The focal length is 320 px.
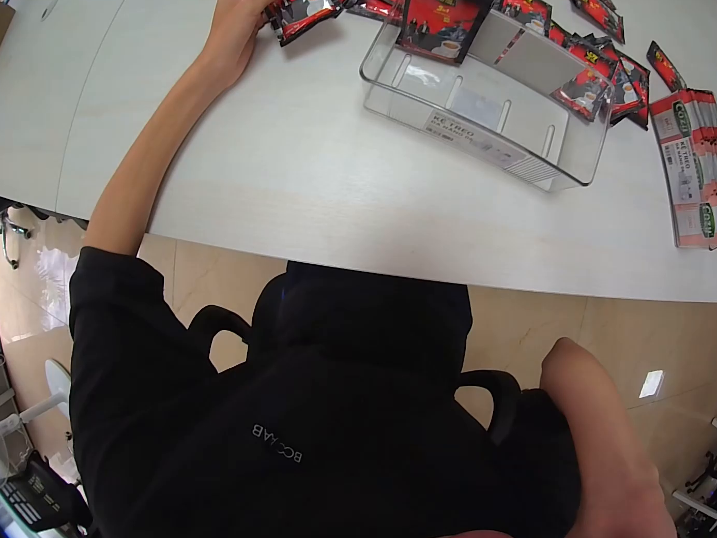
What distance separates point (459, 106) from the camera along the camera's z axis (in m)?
0.263

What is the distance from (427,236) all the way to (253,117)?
0.202 meters

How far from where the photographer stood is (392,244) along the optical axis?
0.281m

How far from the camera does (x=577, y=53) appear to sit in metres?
0.229

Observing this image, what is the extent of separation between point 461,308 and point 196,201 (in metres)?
0.458

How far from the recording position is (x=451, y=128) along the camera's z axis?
9.06 inches

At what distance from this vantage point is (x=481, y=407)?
0.547 meters

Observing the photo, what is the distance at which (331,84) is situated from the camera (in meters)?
0.265

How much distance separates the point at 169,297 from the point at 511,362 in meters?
1.249

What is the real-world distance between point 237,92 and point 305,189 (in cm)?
12.8

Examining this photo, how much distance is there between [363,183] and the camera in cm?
27.6

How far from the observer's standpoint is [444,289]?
50.9 cm

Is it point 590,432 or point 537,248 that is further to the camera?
point 537,248

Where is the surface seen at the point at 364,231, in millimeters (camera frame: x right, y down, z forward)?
(5, -33, 280)

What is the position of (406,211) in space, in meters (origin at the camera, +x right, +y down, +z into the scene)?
(0.042, -0.050, 0.277)

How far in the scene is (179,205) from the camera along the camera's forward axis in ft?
0.913

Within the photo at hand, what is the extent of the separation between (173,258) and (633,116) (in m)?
1.305

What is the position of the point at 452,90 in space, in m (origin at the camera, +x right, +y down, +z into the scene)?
(0.088, -0.171, 0.261)

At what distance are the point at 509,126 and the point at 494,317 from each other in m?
0.913
